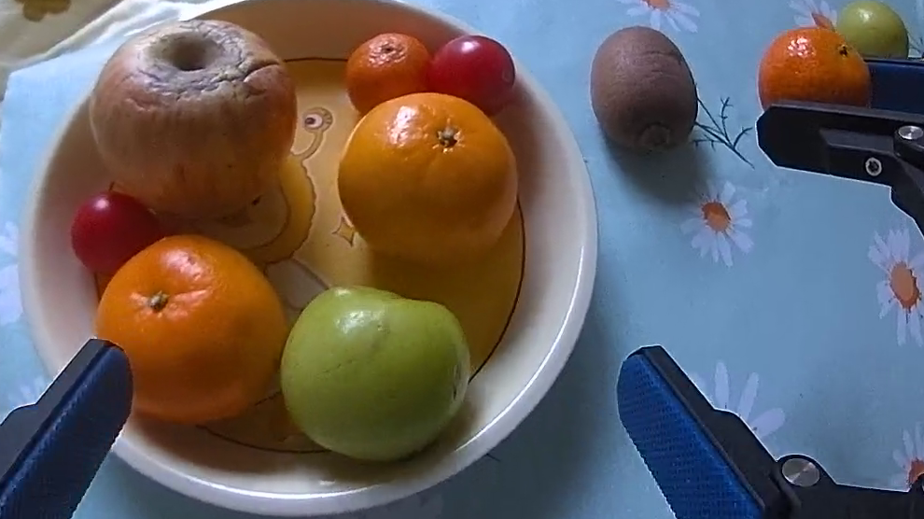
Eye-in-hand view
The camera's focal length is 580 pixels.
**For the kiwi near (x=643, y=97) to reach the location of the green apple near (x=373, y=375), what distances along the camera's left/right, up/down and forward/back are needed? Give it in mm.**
107 millimeters to the left, then 81 millimeters down, then 78 millimeters back.

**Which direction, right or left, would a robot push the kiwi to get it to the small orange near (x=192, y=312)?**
Left.

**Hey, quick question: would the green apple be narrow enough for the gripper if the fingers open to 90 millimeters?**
Yes.

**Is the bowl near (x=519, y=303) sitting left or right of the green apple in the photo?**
Right.

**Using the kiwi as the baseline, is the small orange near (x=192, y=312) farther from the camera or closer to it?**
Closer.

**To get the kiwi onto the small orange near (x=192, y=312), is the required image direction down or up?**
Down.

